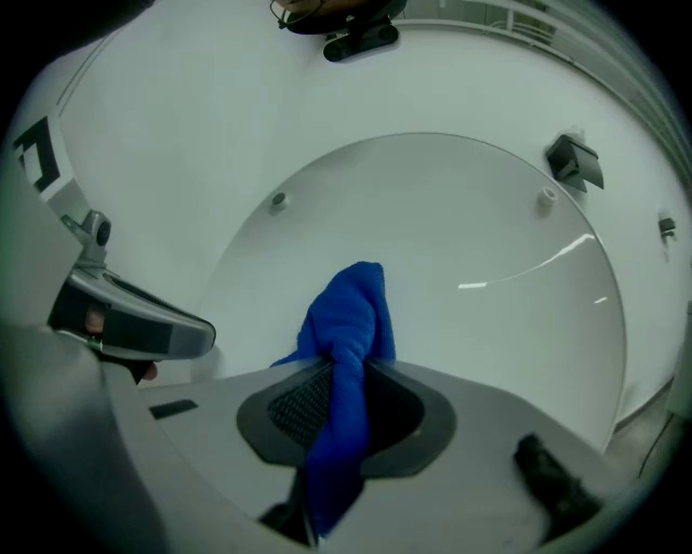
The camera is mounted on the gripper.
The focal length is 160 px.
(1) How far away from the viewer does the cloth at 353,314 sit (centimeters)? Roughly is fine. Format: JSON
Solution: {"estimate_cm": 11}
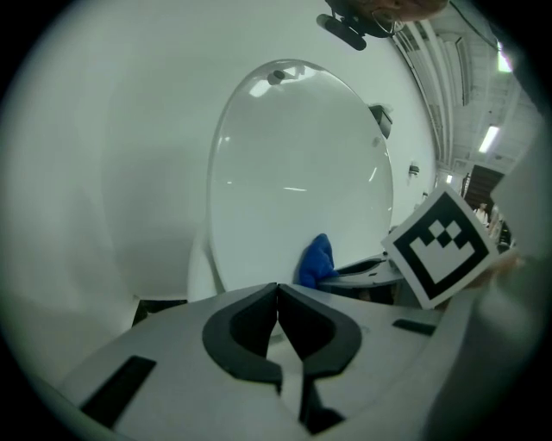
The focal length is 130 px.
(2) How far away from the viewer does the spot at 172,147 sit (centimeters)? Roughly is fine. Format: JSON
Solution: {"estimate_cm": 28}
